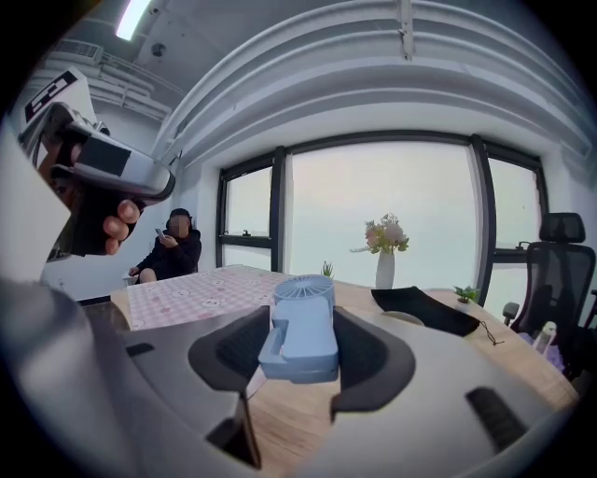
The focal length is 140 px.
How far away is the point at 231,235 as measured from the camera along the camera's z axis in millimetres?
1587

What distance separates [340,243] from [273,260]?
1.982ft

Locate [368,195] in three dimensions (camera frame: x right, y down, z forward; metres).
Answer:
(0.504, -0.329, 0.973)

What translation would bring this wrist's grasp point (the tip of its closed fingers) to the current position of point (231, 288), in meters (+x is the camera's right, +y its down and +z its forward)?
(-0.307, 0.166, 0.475)

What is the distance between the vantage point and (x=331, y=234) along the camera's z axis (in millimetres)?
1118

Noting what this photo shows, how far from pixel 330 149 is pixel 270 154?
0.591 meters

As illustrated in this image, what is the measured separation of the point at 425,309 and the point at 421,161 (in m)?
1.033

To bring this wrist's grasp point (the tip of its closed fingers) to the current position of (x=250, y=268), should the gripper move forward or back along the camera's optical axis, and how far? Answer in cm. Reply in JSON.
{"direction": "forward", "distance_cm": 82.2}

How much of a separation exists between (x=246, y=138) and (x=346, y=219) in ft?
3.665

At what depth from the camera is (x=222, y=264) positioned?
5.633ft

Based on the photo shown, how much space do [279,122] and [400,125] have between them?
2.968ft

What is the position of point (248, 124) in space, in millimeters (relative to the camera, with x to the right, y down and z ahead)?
(-486, -1056, 1041)

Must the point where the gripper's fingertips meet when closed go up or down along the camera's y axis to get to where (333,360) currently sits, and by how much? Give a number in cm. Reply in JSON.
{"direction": "down", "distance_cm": 1.8}

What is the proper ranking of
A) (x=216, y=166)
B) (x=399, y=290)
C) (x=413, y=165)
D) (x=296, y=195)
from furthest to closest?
(x=216, y=166)
(x=296, y=195)
(x=413, y=165)
(x=399, y=290)

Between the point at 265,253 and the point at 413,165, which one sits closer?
the point at 413,165

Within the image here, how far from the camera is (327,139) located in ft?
3.369

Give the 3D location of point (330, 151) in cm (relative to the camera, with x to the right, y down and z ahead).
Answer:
(25.0, -75.3, 108.4)

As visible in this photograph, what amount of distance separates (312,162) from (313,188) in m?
0.241

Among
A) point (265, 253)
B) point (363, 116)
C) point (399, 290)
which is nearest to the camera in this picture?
point (399, 290)

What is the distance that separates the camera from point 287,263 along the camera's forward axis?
4.252ft

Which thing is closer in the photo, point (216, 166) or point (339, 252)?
point (339, 252)

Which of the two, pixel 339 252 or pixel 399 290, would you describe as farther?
pixel 339 252

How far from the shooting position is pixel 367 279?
1.000 meters

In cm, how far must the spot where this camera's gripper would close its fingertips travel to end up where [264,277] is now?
69.3

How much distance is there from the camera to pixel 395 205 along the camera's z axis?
0.893 metres

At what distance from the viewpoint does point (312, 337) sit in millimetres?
81

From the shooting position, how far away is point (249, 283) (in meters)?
0.657
